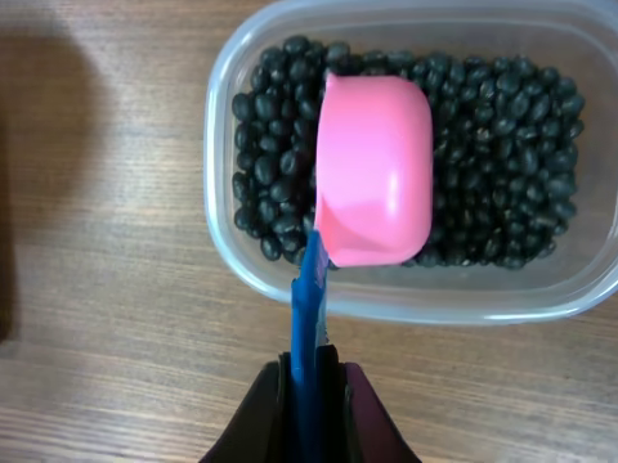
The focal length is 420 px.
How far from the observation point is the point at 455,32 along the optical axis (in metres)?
0.15

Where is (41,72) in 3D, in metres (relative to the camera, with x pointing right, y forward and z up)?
(-0.160, 0.249, 0.095)

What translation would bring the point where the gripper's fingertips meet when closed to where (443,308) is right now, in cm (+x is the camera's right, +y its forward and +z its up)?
(4.9, 5.9, 0.6)

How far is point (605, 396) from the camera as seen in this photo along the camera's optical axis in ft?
0.69

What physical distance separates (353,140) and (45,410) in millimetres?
273

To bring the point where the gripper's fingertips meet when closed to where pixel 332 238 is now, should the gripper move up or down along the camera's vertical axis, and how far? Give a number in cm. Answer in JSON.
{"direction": "up", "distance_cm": 3.2}

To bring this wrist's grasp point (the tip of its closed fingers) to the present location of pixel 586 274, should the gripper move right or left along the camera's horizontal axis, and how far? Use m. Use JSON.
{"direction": "right", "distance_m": 0.098}

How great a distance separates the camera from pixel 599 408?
0.696 feet

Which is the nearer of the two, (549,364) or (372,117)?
(372,117)

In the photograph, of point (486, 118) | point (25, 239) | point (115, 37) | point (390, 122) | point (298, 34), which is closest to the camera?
point (390, 122)

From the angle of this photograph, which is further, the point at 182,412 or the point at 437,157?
the point at 182,412

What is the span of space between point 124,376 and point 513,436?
0.749 feet

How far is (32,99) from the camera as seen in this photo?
252mm

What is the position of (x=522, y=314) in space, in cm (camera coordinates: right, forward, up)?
(7.7, 14.8, -3.0)

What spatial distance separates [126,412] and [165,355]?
1.87 inches

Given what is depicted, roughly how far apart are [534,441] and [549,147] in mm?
157

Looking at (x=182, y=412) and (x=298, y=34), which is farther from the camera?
(x=182, y=412)

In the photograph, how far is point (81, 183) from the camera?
252mm

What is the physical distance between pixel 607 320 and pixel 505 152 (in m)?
0.11

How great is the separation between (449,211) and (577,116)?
0.205 feet

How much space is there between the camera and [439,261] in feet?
0.61

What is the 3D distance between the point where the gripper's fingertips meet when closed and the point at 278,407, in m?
0.02

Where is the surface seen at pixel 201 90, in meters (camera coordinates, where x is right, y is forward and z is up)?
(-0.060, 0.234, 0.079)

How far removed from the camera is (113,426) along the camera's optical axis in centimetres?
26.4

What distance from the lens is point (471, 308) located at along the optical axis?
0.500 ft

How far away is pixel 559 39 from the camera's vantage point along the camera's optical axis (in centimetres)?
14.7

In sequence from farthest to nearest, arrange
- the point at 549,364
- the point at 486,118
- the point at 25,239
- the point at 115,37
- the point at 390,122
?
the point at 25,239 > the point at 115,37 > the point at 549,364 > the point at 486,118 > the point at 390,122
